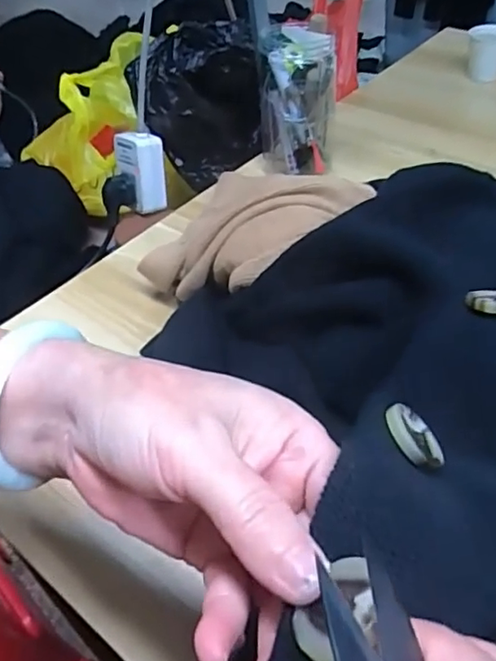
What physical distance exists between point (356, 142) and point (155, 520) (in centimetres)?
63.4

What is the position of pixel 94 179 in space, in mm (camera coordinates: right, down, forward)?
(-221, -219, 843)

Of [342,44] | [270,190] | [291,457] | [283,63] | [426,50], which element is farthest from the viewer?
[426,50]

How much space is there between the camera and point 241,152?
0.726 metres

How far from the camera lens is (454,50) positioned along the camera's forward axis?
2.773ft

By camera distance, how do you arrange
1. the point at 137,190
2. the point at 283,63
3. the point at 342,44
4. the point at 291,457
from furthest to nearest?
the point at 342,44, the point at 137,190, the point at 283,63, the point at 291,457

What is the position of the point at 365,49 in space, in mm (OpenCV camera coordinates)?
(523, -1255, 2529)

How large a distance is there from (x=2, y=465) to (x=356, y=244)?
0.755 ft

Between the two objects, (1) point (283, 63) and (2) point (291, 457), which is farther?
(1) point (283, 63)

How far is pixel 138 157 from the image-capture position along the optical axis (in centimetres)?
67.1

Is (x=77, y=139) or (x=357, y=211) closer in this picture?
(x=357, y=211)

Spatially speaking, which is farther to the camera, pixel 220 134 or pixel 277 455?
pixel 220 134

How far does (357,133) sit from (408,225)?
44.6 centimetres

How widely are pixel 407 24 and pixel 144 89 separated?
193.4 centimetres

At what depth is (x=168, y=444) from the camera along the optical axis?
0.170 m

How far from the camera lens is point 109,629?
35.3 cm

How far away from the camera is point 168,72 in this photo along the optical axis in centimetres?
62.7

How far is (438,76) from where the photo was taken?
2.719 feet

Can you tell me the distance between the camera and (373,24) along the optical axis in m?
2.577

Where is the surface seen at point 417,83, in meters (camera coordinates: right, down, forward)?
(0.248, -0.362, 0.828)

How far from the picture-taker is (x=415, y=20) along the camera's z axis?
7.301 feet

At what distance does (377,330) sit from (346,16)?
0.656 metres

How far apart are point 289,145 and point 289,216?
242 millimetres
